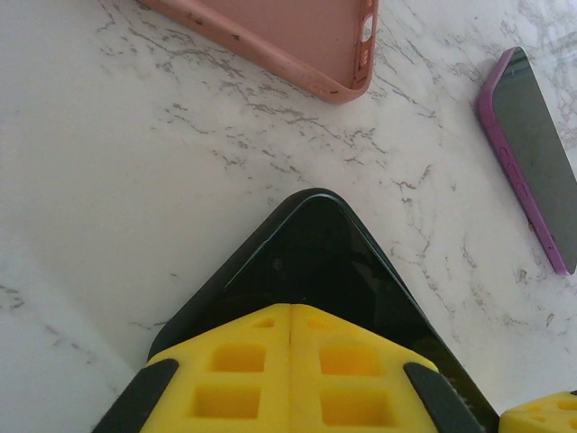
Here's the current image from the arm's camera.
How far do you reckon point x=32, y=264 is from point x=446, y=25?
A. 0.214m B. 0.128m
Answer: A.
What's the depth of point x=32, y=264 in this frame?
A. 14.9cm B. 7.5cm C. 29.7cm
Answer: B.
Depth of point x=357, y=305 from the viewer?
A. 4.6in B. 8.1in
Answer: A.
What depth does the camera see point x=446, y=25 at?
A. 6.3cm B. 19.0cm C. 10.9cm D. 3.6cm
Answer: B.
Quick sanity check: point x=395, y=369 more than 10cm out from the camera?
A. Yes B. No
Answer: B.
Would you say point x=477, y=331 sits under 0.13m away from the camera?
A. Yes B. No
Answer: B.
